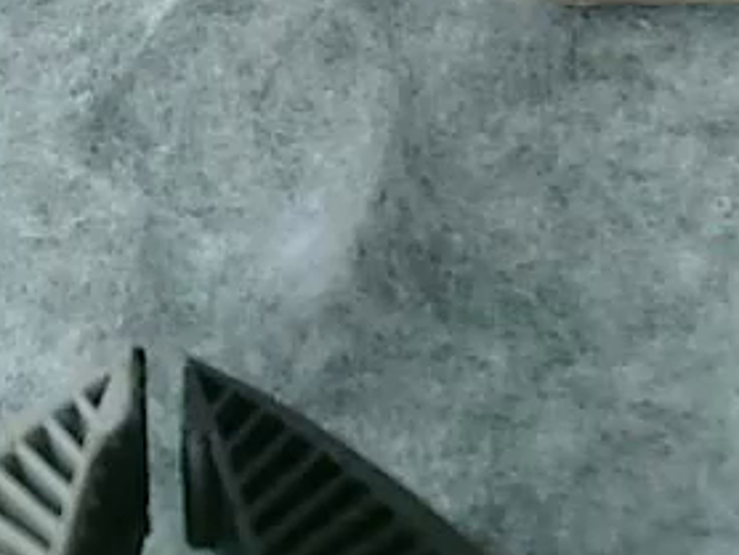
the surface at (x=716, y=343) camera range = 15.0 cm
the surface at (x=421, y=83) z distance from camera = 15.7 cm
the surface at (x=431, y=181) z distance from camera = 15.4 cm
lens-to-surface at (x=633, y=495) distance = 14.6 cm
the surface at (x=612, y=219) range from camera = 15.3 cm
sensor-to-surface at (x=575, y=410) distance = 14.8 cm
